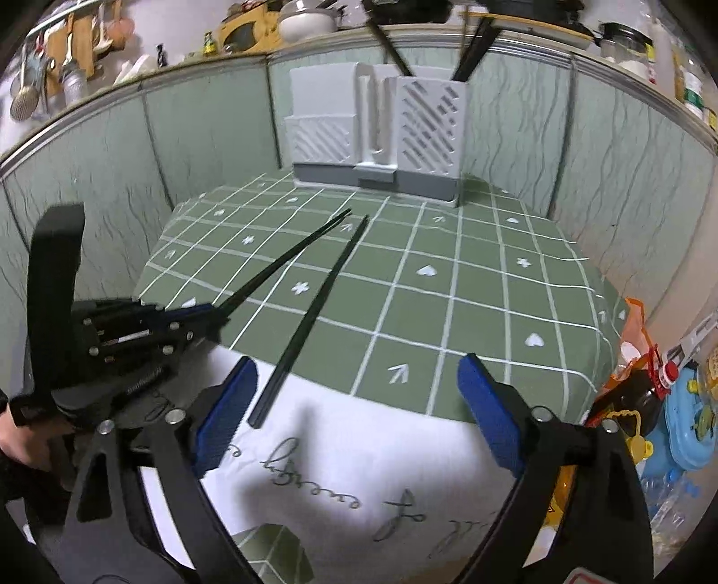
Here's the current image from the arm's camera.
Of the holder located at column 377, row 130 and the loose chopstick located at column 313, row 315, the one farther from the camera is the holder.
From the look of it, pixel column 503, row 315 is 197 mm from the camera.
In this photo, of pixel column 381, row 56 and pixel column 439, row 330, the more distant one is pixel column 381, row 56.
Along the camera's viewing axis, pixel column 347, row 512 is 102 mm out.
Between pixel column 417, row 254 and pixel column 497, row 223, the one lying at greater depth is pixel column 497, row 223.
The depth of pixel column 355, row 320 is 202 mm.
